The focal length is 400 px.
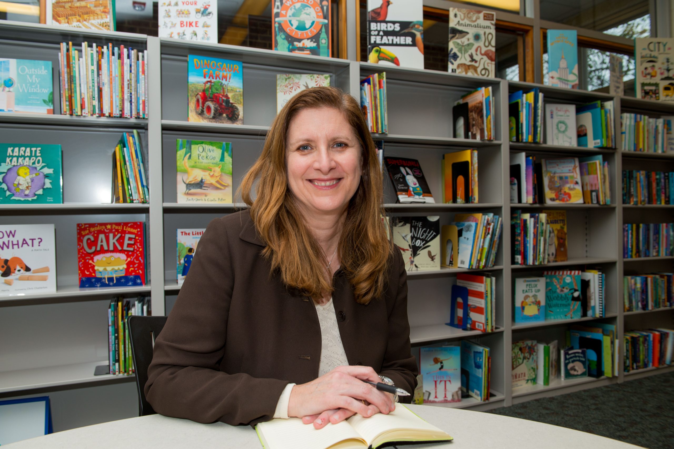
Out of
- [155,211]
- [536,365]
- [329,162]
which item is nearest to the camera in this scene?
[329,162]

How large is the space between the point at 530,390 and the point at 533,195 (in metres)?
1.37

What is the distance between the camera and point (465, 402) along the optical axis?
8.70 feet

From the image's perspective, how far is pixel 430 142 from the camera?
269 centimetres

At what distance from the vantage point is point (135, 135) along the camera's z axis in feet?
6.64

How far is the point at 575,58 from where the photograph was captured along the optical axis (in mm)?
3064

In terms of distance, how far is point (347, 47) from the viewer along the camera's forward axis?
104 inches

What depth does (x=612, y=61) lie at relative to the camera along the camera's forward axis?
335 centimetres

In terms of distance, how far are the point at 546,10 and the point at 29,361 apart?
4.48 m

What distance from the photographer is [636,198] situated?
329 centimetres

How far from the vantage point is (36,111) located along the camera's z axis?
74.7 inches

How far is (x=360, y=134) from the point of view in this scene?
128 cm

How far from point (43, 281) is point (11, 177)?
0.51 meters

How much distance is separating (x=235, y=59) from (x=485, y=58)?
1.68 m

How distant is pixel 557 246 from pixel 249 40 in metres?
2.70

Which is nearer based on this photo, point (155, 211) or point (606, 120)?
point (155, 211)

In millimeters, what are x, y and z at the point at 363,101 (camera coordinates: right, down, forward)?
(155, -728, 2389)

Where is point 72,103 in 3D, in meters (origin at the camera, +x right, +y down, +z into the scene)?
(-1.24, -0.57, 1.90)

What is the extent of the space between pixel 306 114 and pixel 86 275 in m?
1.51

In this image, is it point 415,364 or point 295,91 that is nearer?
point 415,364

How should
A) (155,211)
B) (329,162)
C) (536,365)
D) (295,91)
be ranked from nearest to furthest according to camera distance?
(329,162), (155,211), (295,91), (536,365)

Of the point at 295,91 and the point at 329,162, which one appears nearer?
the point at 329,162

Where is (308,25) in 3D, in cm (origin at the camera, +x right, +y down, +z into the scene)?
(-16, -117, 237)
